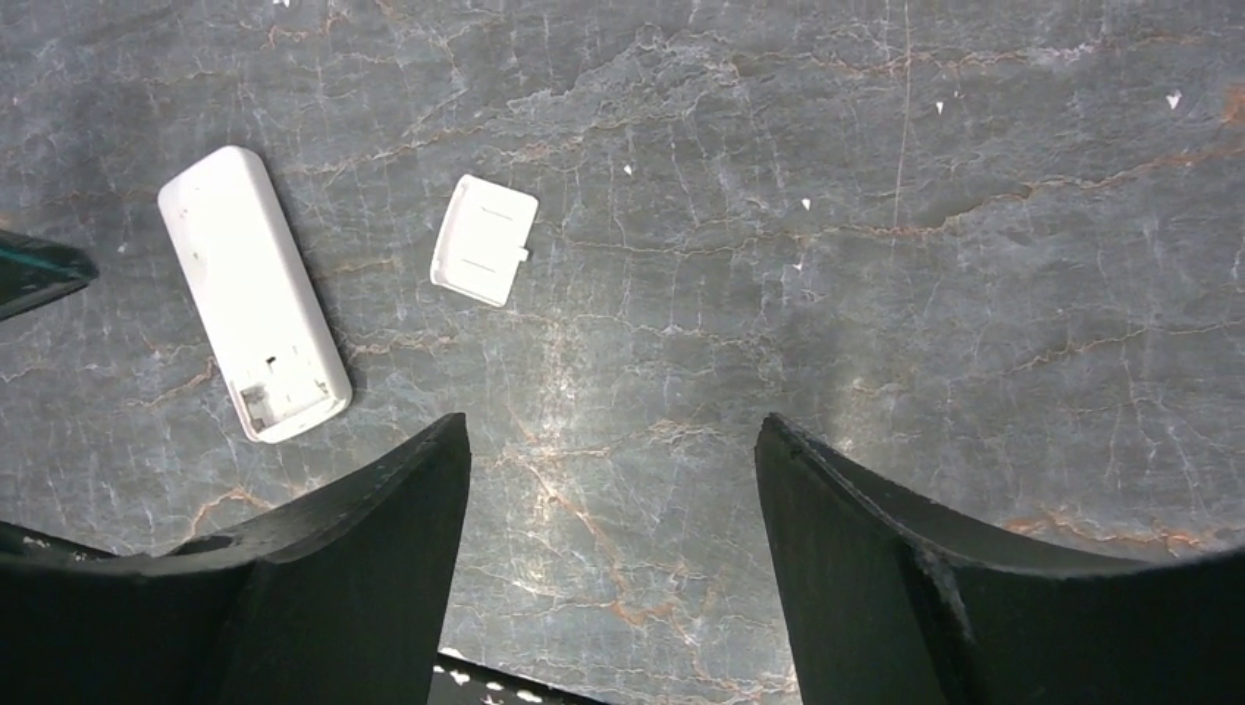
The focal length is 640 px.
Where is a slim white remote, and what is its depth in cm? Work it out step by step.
Location: (278, 360)
Edges: (199, 161), (305, 429)
Span in pixels = √((305 − 199)² + (429 − 161)²) = 288 px
True span ≈ 13.2 cm
Depth = focal length × true span ÷ span in pixels = 640 × 13.2 ÷ 288 = 29.3 cm
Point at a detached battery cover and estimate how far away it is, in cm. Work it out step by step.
Location: (491, 213)
Edges: (466, 294), (502, 186)
Span in pixels = √((502 − 466)² + (294 − 186)²) = 114 px
True span ≈ 4.8 cm
Depth = focal length × true span ÷ span in pixels = 640 × 4.8 ÷ 114 = 26.9 cm
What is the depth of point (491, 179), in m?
0.274
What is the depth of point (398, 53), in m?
0.283
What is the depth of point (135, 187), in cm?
32.1
